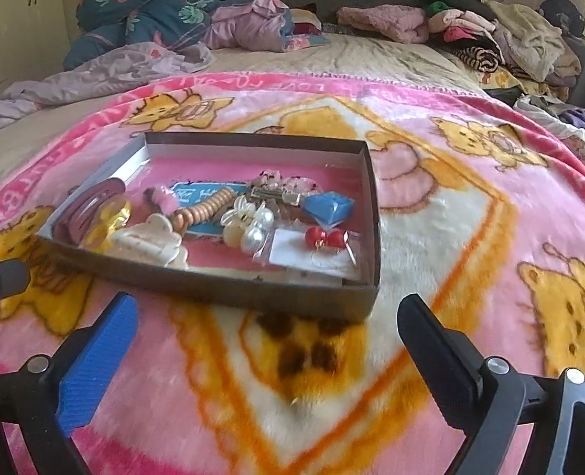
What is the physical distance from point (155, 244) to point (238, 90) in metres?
0.514

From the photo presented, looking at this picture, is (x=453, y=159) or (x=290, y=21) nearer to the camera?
(x=453, y=159)

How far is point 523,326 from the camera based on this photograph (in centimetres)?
20.9

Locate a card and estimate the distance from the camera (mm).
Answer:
[292, 251], 248 mm

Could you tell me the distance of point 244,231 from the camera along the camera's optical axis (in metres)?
0.265

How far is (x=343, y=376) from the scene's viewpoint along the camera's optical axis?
0.201 meters

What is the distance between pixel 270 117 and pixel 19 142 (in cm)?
64.0

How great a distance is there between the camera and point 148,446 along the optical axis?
15.8 centimetres

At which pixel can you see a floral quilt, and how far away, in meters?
[145, 6], 0.982 meters

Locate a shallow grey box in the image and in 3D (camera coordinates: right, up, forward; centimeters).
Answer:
[218, 291], at (-5.1, -3.9, 22.1)

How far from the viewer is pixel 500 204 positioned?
33.6 centimetres

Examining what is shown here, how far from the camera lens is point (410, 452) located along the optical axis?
15.8 centimetres

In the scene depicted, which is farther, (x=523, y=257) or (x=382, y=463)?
(x=523, y=257)

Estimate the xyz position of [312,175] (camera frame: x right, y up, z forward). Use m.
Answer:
(0.024, 0.072, 0.372)

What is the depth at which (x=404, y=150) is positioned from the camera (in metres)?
0.432

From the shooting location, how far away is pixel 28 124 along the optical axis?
2.161ft

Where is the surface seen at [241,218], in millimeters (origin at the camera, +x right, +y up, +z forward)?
(-42, 16, 268)

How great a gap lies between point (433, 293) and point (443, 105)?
1.786 feet

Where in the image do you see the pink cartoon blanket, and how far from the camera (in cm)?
(480, 257), 26.8 cm

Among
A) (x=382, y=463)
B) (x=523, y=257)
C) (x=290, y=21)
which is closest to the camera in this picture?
(x=382, y=463)

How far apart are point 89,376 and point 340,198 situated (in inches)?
9.85
